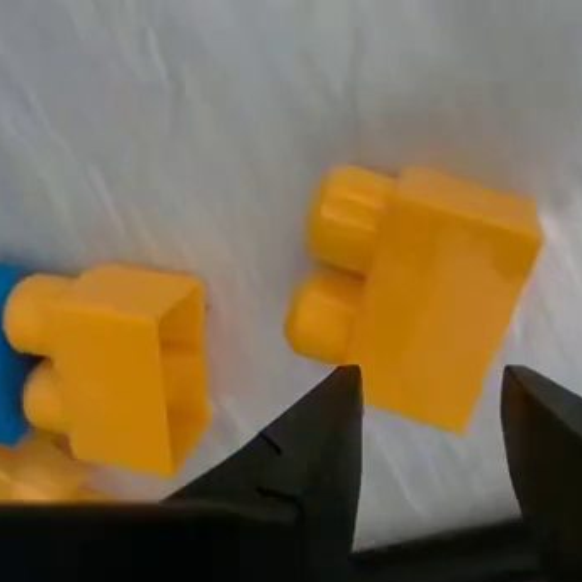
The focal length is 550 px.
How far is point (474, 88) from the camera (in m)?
0.149
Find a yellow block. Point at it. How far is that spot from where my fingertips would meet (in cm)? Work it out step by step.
Where the fingertips would meet: at (426, 394), depth ≈ 10.9 cm
Yellow block: at (429, 242), depth ≈ 13.9 cm
Forward = object depth - fingertip depth = 13.9 - 10.9 = 3.0 cm
Right of the fingertips ≈ 0.4 cm
Down from the fingertips ≈ -3.4 cm
Distance = √(forward² + right² + down²) = √(3.0² + 0.4² + (-3.4)²) = 4.6 cm
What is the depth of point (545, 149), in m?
0.152
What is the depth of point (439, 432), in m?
0.203
